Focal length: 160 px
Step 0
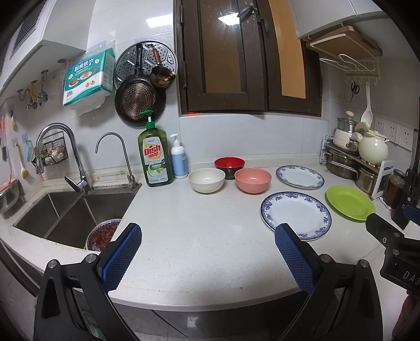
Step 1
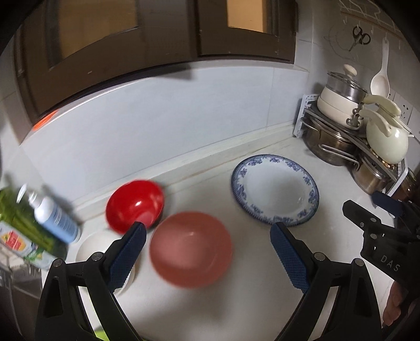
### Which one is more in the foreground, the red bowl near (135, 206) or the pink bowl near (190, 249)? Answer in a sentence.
That's the pink bowl.

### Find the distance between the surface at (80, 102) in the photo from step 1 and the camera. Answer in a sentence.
The surface at (80, 102) in the photo from step 1 sits about 181 millimeters away.

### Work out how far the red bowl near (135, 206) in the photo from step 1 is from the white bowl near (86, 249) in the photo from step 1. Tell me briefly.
Looks like 141 millimeters.

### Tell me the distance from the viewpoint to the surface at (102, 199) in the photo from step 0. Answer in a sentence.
The surface at (102, 199) in the photo from step 0 sits about 617 millimeters away.

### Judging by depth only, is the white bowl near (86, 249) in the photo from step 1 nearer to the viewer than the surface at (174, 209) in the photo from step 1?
yes

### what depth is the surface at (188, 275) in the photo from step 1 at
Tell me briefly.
Depth: 220 millimeters.

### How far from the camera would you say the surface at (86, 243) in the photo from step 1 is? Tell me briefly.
220 millimeters from the camera.

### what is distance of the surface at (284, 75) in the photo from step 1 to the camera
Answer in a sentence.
The depth is 330 millimeters.

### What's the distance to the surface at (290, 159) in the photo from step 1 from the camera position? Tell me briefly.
About 426 millimeters from the camera.

